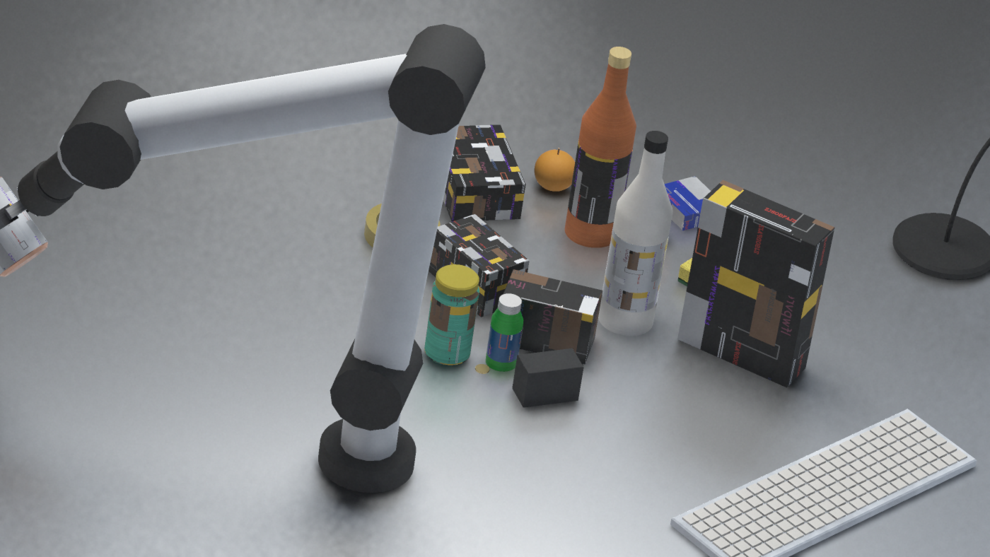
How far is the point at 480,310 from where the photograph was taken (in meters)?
5.276

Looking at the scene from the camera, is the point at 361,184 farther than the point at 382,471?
Yes

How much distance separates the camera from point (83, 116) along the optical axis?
466.2 centimetres

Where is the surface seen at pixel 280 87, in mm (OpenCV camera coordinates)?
(-256, -228, 4642)

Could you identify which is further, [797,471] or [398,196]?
[797,471]

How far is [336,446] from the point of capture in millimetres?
4957

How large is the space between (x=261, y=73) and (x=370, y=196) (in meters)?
0.339

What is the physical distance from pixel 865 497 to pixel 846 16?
4.030 feet

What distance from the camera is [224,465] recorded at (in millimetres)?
4954

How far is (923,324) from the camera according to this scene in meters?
5.393

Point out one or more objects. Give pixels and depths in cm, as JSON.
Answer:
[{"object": "box", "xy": [484, 176], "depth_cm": 545.1}, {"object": "bottle", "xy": [638, 246], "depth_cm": 520.1}]

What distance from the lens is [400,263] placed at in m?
4.759

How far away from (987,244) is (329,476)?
1128 mm

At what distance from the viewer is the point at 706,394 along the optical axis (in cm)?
519.9

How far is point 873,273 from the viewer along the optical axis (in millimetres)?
5480

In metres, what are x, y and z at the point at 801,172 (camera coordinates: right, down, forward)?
(0.447, -0.154, 5.668)

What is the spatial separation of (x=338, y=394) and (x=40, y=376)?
0.437 m
